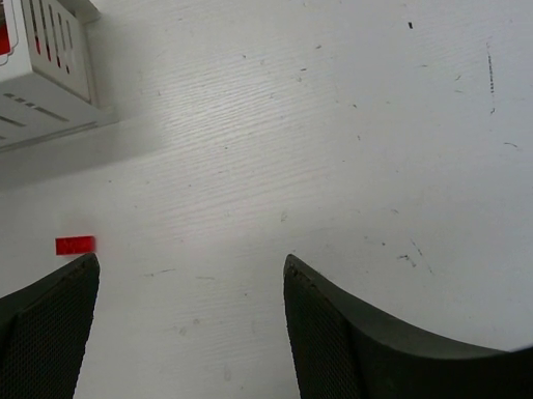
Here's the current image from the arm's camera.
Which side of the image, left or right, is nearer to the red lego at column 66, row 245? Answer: left
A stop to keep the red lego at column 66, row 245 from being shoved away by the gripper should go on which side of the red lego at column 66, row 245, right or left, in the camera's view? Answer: left
